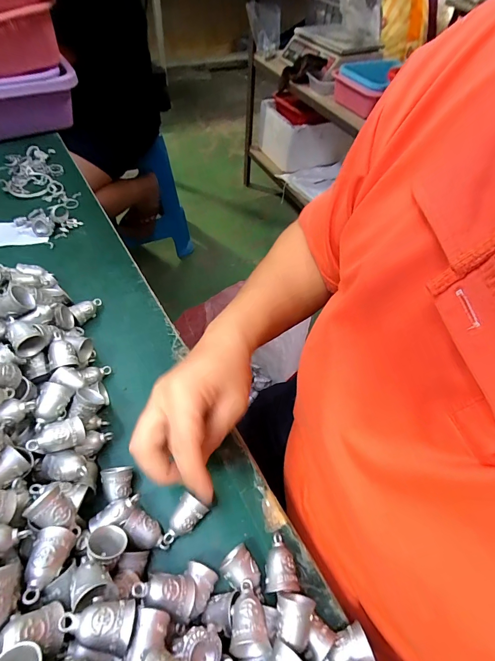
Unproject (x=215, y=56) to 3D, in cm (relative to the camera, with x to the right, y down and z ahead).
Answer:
(-16.8, -145.8, 179.5)

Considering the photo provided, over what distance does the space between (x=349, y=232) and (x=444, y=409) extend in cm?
12.4

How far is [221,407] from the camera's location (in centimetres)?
25.0

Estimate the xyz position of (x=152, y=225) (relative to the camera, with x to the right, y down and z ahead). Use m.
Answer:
(-0.361, -0.399, 1.283)

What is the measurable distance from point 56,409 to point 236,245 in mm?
1219

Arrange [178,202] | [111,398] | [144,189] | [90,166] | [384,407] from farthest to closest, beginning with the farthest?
[178,202] → [144,189] → [90,166] → [111,398] → [384,407]

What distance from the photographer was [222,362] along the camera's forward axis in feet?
0.815

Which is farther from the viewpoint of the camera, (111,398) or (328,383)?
(111,398)

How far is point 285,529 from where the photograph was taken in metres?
0.272

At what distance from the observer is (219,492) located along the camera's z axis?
0.936ft

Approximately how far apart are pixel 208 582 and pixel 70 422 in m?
0.156

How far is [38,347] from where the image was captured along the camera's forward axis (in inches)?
11.82

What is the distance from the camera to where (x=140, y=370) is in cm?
35.3

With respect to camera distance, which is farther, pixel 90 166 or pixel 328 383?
pixel 90 166

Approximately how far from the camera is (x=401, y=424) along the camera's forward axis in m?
0.186

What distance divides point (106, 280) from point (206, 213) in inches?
48.05

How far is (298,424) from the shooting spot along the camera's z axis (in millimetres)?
295

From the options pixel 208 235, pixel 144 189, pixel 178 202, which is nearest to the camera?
pixel 144 189

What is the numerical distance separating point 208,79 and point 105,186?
122.6 cm

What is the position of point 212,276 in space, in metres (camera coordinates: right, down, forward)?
(-0.137, -0.211, 1.329)

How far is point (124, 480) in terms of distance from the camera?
0.887 feet

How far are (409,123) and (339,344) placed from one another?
0.431 feet

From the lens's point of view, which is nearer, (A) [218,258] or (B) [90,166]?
(B) [90,166]
